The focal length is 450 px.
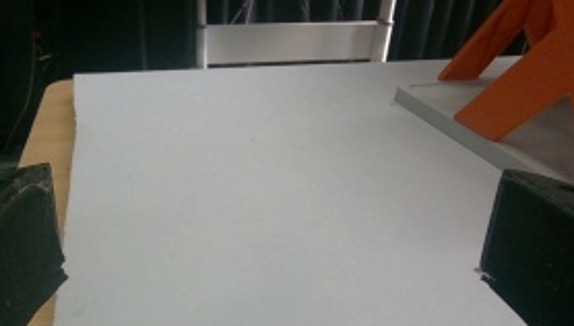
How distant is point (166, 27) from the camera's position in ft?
5.23

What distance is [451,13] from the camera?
2070 mm

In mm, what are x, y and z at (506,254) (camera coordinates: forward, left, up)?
(95, -43, -18)

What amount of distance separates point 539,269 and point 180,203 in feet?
0.58

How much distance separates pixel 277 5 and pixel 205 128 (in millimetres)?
1516

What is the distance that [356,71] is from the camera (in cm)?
46.7

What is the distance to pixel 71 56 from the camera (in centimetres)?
152.5

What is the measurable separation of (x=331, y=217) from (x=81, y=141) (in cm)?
17.5

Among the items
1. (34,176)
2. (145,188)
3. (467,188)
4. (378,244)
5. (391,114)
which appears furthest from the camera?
(391,114)

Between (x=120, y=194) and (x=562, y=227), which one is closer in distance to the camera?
(x=562, y=227)

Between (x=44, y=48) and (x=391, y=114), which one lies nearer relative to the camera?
(x=391, y=114)

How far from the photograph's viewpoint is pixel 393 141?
32.3 cm

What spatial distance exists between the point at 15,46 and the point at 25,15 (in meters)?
0.11

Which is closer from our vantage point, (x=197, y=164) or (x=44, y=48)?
(x=197, y=164)

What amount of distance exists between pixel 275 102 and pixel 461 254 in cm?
20.5

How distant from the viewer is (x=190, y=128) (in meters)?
0.32

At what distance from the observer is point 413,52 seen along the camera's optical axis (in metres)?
2.11

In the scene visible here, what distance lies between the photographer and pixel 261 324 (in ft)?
0.55

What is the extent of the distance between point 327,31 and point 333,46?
0.194 ft

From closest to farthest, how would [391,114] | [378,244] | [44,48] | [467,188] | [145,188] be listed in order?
[378,244], [145,188], [467,188], [391,114], [44,48]

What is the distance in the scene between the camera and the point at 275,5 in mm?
1717

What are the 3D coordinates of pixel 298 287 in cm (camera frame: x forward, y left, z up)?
(18.6, -0.4, -5.1)

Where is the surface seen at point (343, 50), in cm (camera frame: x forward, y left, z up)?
(168.5, -20.1, 41.1)
